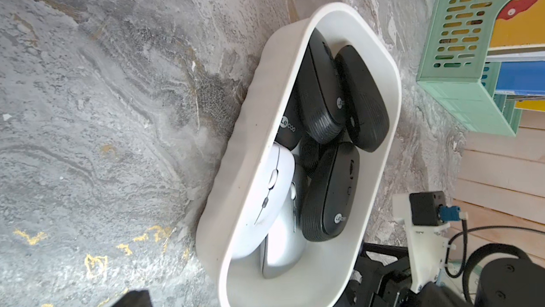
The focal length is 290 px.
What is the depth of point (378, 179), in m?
0.297
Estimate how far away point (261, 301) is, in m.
0.248
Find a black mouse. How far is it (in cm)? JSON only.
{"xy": [330, 193], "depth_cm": 26.5}
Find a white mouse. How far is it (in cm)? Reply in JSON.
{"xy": [273, 182], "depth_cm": 22.7}
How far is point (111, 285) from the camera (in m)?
0.204
